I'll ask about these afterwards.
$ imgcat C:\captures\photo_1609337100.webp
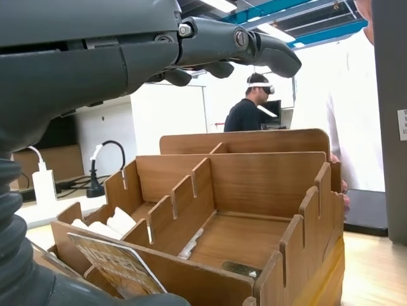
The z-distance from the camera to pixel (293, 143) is 19 centimetres.
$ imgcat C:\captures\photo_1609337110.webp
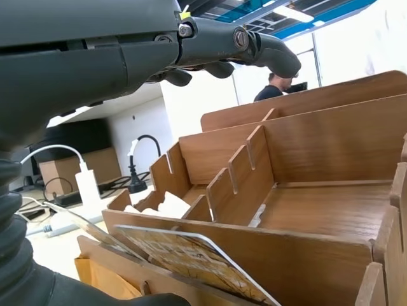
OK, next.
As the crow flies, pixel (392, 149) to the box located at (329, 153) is 3 centimetres.
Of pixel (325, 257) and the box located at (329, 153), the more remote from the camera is the box located at (329, 153).
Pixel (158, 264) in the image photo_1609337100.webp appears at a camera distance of 14 centimetres.
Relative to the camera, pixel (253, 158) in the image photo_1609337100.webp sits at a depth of 20 centimetres.
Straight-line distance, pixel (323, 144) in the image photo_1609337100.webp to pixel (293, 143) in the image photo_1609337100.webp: 2 centimetres.
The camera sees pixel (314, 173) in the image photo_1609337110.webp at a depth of 18 centimetres.
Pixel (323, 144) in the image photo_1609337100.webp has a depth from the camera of 18 centimetres.
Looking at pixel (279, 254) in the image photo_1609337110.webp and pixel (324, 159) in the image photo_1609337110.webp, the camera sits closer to pixel (279, 254) in the image photo_1609337110.webp.
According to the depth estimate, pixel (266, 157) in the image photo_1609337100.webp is 19 centimetres from the camera.
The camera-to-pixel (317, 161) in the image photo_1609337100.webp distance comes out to 17 centimetres.
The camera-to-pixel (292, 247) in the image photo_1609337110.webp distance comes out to 10 centimetres.
